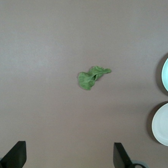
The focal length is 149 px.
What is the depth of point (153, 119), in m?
0.603
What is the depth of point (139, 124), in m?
0.633
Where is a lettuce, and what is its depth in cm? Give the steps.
Position in the image: (92, 76)
Opposite edges: (79, 85), (101, 67)
Apparent span = √((101 − 79)² + (85 − 67)²) = 28 px
Real span ≈ 11.5 cm
Depth = focal length × real span / apparent span = 149 × 11.5 / 28 = 61.2 cm
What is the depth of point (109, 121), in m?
0.634
